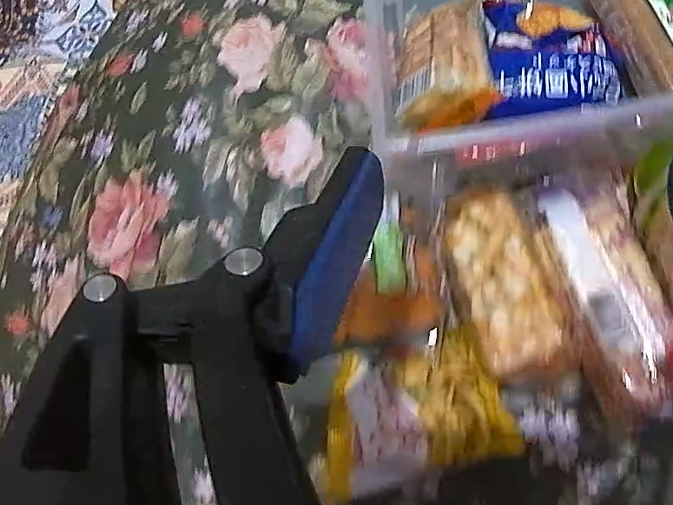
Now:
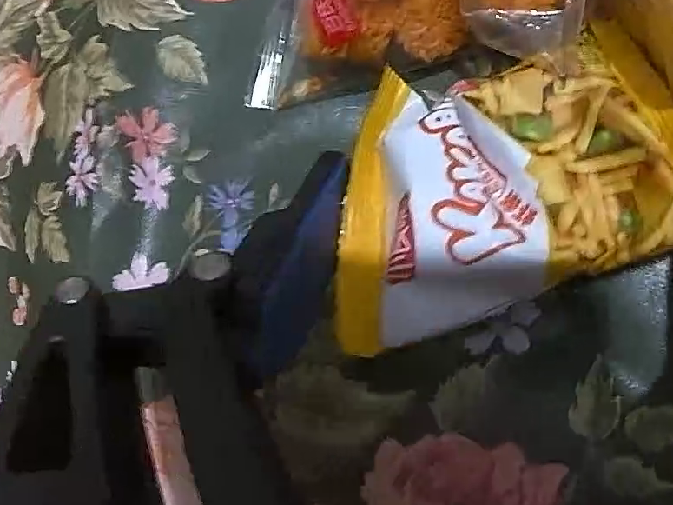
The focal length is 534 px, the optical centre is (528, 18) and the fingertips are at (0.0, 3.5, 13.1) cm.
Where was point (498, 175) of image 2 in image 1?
[402, 417]
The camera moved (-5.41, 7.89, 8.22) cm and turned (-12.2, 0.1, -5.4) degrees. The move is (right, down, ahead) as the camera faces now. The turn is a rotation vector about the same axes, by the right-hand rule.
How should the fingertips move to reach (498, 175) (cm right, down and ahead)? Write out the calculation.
Same point in image 1: (402, 417)
Lens distortion: too large to triangulate
Depth by eye: about 10.3 cm
Right of the camera = (x - centre x) * depth / focal length = (498 - 528) * 10.3 / 534 = -0.6 cm
Down from the camera = (y - centre y) * depth / focal length = (175 - 18) * 10.3 / 534 = 3.0 cm
From the fingertips = (right, down, depth) - fingertips = (-0.6, 3.0, 10.3) - (0.0, 3.5, 13.1) = (-0.6, -0.5, -2.8) cm
Would the fingertips close on that exact spot? maybe
